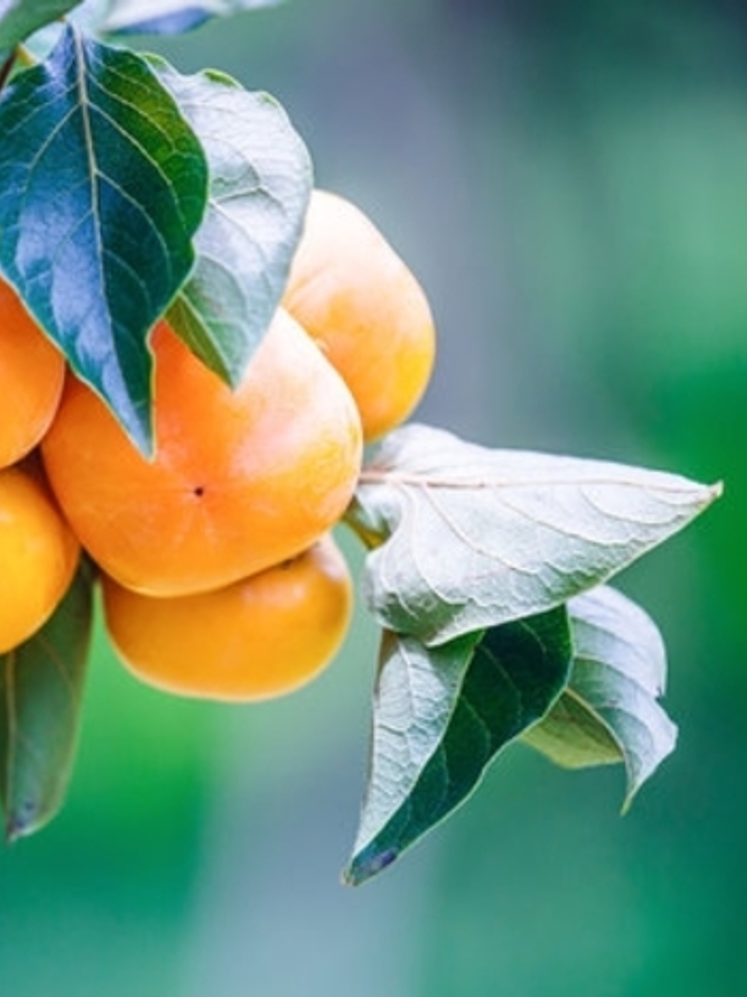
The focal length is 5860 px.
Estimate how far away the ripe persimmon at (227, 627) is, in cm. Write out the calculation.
Edge pixels: (111, 641), (353, 596)
True size ≈ 5.7 cm
Size in pixels = √((353 − 111)² + (641 − 596)²) = 246 px
Depth = focal length × true size ÷ size in pixels = 5860 × 5.7 ÷ 246 = 135.8 cm
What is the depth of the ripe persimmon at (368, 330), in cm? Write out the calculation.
Edge pixels: (306, 211), (421, 400)
True size ≈ 5.0 cm
Size in pixels = √((421 − 306)² + (400 − 211)²) = 221 px
Depth = focal length × true size ÷ size in pixels = 5860 × 5.0 ÷ 221 = 132.6 cm
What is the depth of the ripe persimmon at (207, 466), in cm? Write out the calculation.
Edge pixels: (74, 532), (338, 373)
True size ≈ 6.8 cm
Size in pixels = √((338 − 74)² + (532 − 373)²) = 308 px
Depth = focal length × true size ÷ size in pixels = 5860 × 6.8 ÷ 308 = 129.4 cm
